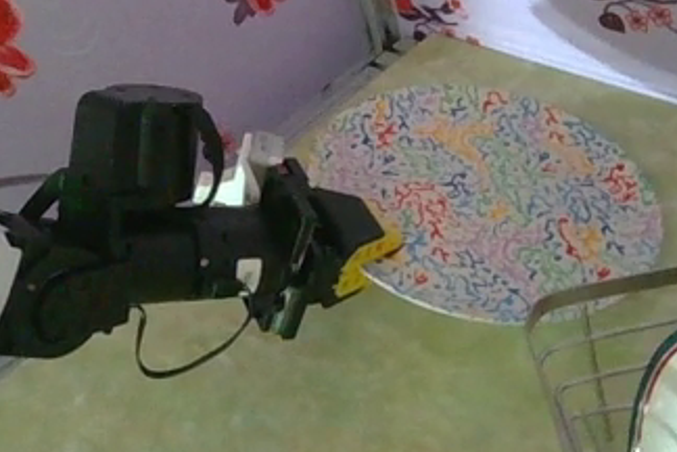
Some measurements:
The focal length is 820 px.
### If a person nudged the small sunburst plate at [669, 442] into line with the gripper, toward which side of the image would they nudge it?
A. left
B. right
A

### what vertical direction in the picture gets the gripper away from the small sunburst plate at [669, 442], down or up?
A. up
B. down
A

